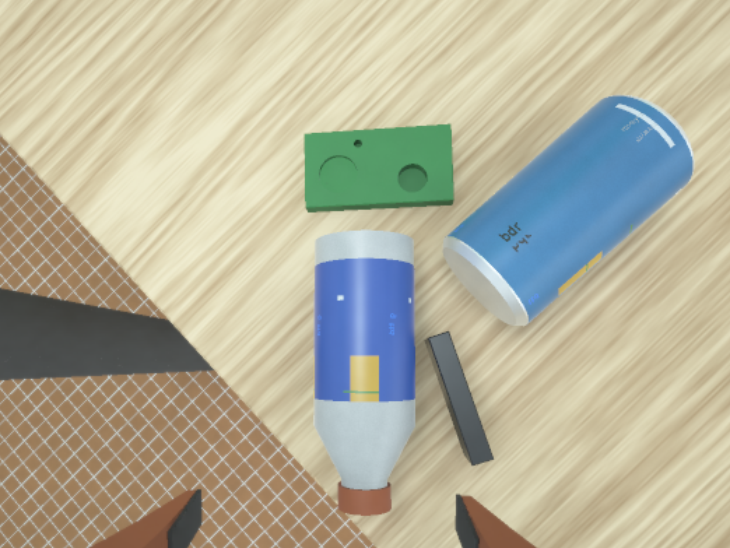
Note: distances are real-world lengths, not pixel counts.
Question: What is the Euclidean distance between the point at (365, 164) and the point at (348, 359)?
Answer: about 0.131 m

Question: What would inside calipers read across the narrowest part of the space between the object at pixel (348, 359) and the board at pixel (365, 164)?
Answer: about 0.028 m

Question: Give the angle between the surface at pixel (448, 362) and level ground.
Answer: about 0 degrees

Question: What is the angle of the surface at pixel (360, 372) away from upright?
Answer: about 89 degrees

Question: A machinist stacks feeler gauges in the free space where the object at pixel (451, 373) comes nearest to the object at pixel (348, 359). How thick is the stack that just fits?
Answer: about 0.007 m

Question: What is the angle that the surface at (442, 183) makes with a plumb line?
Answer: about 90 degrees

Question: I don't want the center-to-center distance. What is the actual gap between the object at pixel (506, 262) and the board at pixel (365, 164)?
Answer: about 0.021 m

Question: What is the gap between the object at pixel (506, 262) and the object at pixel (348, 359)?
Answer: about 0.016 m

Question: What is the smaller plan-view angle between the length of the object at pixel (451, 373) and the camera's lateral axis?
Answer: about 72 degrees

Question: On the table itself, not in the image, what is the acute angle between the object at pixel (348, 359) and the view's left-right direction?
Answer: about 90 degrees

